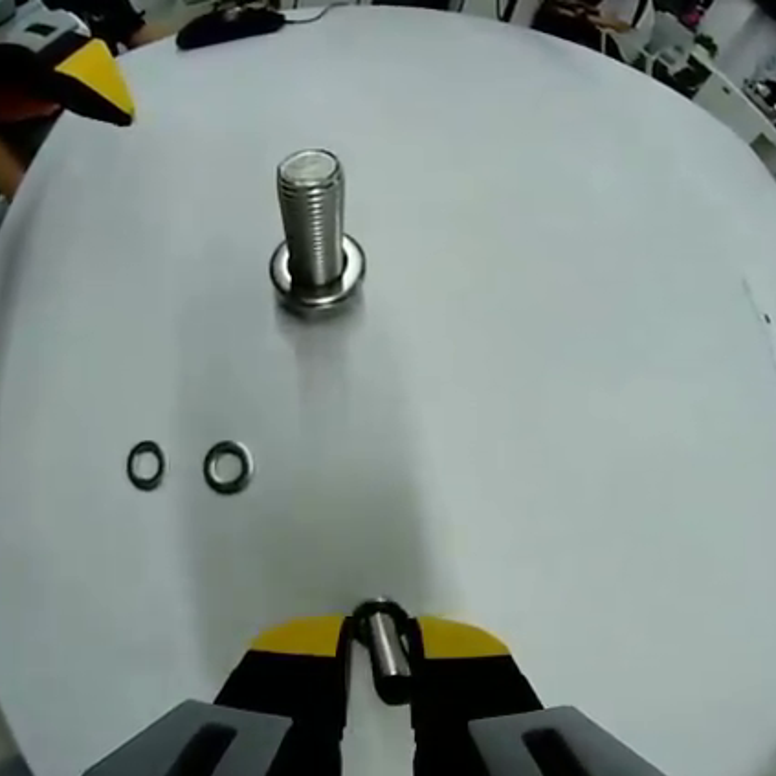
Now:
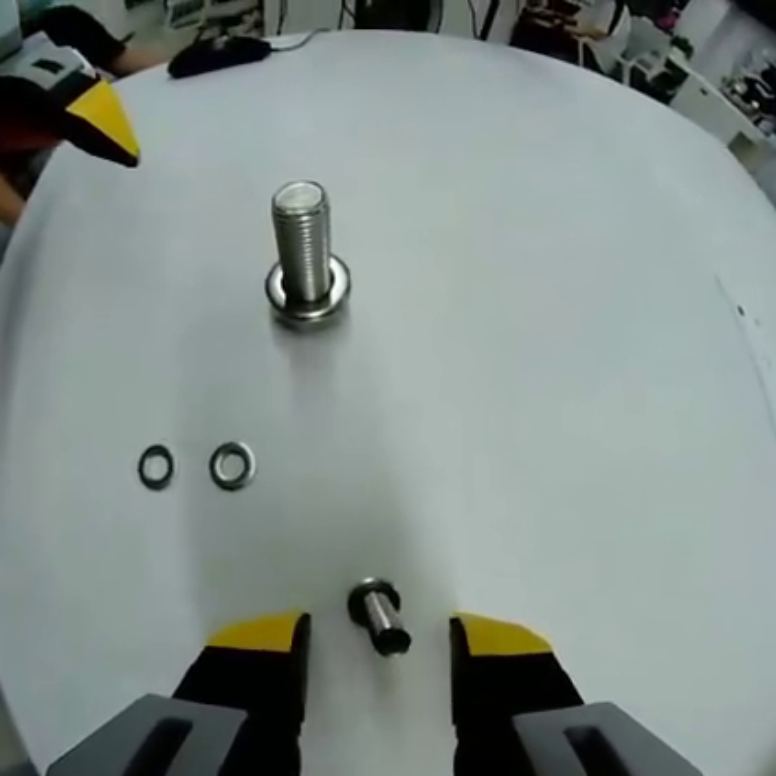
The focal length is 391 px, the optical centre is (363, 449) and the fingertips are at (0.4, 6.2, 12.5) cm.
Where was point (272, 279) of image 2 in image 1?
[277, 260]
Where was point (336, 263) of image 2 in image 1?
[349, 243]
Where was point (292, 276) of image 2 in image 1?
[300, 257]
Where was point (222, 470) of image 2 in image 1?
[217, 471]
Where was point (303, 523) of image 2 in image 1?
[307, 531]
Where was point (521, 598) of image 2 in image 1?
[524, 608]
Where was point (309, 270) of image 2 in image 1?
[318, 251]
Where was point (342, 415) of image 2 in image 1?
[352, 413]
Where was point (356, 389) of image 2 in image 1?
[368, 383]
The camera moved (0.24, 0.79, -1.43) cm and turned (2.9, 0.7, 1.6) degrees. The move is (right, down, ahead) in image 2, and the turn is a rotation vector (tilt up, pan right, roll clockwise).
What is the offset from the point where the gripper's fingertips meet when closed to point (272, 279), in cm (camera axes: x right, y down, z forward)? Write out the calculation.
In image 1: (277, 260)
Lens distortion: too large to triangulate
Depth by eye ≈ 15.1 cm
Right of the camera ≈ -3.9 cm
Down from the camera ≈ -7.2 cm
From the fingertips = (right, down, depth) - fingertips = (-3.9, -7.2, 15.1) - (0.4, 6.2, 12.5) = (-4.3, -13.4, 2.6) cm
Would the fingertips close on that exact spot? no
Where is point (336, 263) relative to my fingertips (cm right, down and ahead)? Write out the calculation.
In image 1: (349, 243)
Lens distortion: too large to triangulate
Depth by eye ≈ 15.3 cm
Right of the camera ≈ -1.2 cm
Down from the camera ≈ -7.9 cm
From the fingertips = (right, down, depth) - fingertips = (-1.2, -7.9, 15.3) - (0.4, 6.2, 12.5) = (-1.6, -14.1, 2.8) cm
Would the fingertips close on that exact spot? no
